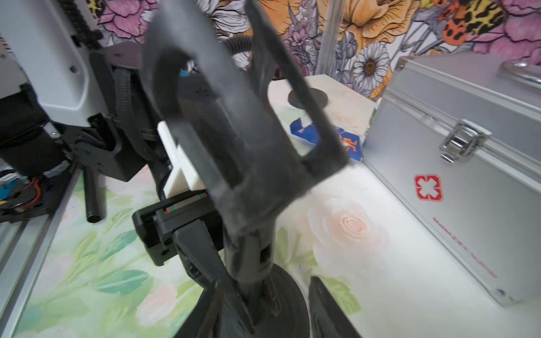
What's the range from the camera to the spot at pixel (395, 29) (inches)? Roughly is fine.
I'd say 19 in.
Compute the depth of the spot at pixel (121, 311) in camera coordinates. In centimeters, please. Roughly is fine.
About 19 cm from the camera.
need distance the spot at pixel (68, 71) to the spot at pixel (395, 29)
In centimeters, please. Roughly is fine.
I'd say 65 cm.
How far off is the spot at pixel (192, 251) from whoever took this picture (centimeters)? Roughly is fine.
That's 12 cm.
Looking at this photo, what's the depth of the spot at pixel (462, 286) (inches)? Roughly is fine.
It's 8 in away.
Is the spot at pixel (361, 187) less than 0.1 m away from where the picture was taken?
no
